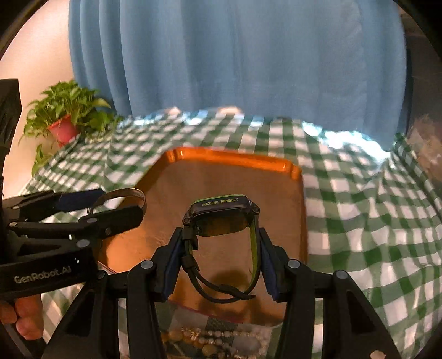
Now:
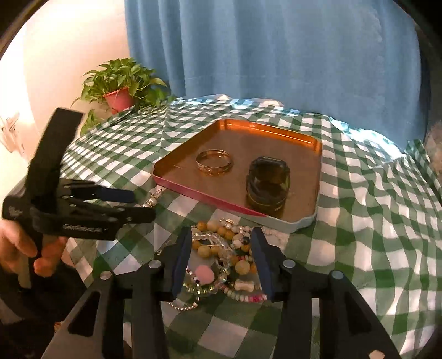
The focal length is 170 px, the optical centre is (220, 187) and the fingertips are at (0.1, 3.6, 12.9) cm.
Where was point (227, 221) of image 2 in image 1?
[191, 332]
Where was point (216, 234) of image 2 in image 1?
[182, 343]
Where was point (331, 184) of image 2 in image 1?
[320, 233]
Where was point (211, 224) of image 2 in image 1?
[173, 332]
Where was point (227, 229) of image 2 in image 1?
[193, 341]
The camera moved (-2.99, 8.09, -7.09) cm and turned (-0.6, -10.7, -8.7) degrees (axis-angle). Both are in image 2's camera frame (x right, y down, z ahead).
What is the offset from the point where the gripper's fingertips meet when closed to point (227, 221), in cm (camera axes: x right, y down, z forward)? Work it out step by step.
In image 1: (191, 332)
Lens distortion: too large to triangulate
Estimated depth ≈ 18.2 cm
Right of the camera = (x − centre x) × depth / focal length = (227 − 220) × 18.2 / 170 = 0.7 cm
Down from the camera = (y − centre y) × depth / focal length = (221 − 187) × 18.2 / 170 = 3.6 cm
Offset = (right, down, depth) − fingertips = (0.7, 3.6, 18.2) − (0.1, 3.6, 12.9) = (0.6, 0.0, 5.3) cm
Would closing now pinch that exact spot? no
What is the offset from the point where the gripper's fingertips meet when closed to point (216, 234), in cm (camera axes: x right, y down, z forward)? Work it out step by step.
In image 1: (182, 343)
Lens distortion: too large to triangulate
Estimated depth ≈ 17.4 cm
Right of the camera = (x − centre x) × depth / focal length = (216 − 220) × 17.4 / 170 = -0.4 cm
Down from the camera = (y − centre y) × depth / focal length = (234 − 187) × 17.4 / 170 = 4.8 cm
Offset = (right, down, depth) − fingertips = (-0.4, 4.8, 17.4) − (0.1, 3.6, 12.9) = (-0.5, 1.2, 4.5) cm
Would closing now pinch that exact spot? no
